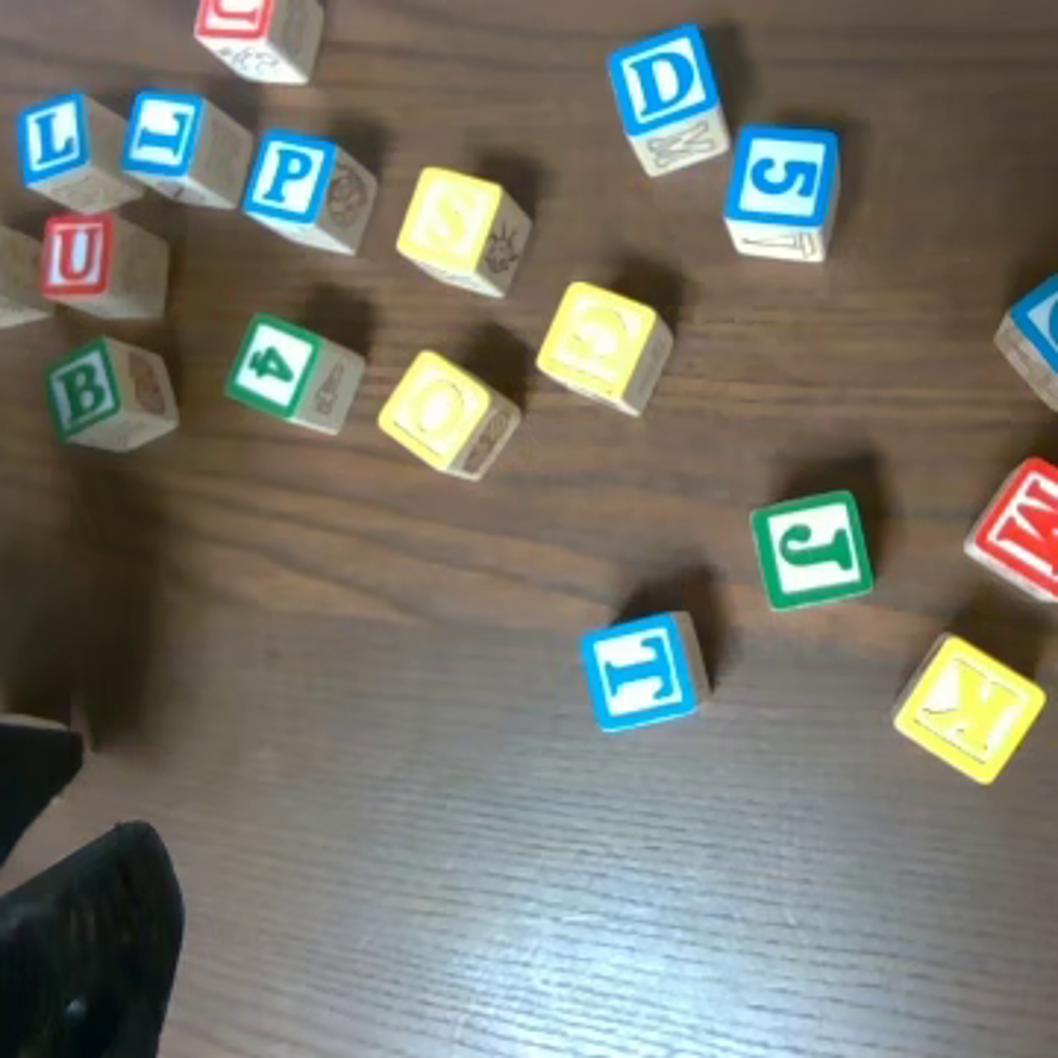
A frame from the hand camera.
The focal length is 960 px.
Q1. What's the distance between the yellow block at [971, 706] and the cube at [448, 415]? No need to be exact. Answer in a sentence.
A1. They're about 18 cm apart.

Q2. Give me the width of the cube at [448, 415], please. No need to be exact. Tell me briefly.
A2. 4 cm wide.

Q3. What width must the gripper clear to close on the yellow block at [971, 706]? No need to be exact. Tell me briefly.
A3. 3 cm

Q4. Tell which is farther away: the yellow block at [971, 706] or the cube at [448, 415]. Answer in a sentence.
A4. That's the cube.

